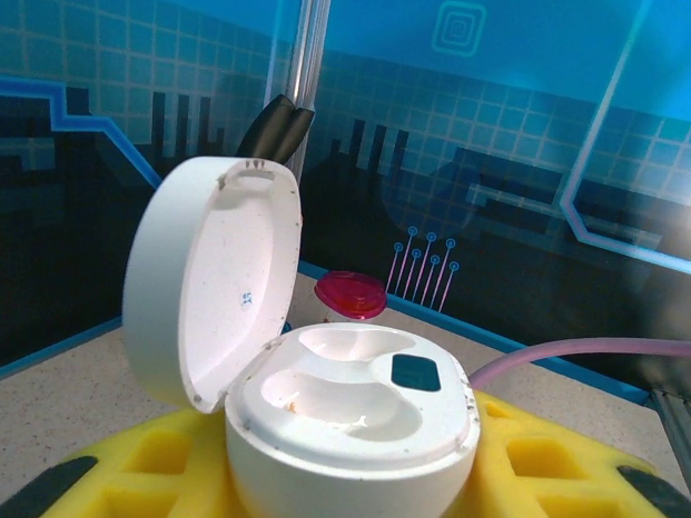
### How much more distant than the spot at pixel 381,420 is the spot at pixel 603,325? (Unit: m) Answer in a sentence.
The gap is 0.644 metres.

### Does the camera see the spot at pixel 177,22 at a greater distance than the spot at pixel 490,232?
no

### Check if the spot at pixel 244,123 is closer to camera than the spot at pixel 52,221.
no

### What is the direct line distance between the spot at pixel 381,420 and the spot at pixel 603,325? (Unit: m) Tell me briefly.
Approximately 0.775 metres.

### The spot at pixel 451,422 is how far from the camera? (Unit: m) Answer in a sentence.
Its depth is about 0.064 metres.

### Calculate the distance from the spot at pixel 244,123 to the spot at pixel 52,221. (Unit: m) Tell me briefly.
Estimated: 0.345 metres.

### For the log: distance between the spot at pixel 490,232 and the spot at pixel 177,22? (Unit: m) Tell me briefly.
roughly 0.569 metres

